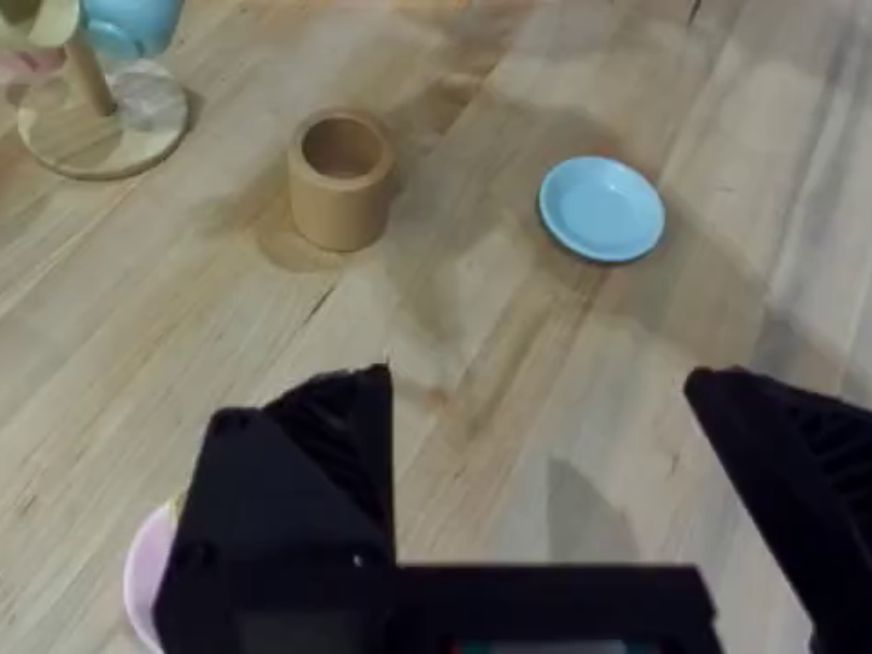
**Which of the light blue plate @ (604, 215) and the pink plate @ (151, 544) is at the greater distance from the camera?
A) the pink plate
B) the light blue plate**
B)

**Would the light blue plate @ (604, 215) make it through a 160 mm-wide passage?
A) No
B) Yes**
B)

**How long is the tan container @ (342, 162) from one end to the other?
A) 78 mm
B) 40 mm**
A)

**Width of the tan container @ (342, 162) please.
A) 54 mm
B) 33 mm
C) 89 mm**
A)

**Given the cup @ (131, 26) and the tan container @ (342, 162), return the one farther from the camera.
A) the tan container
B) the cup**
A)

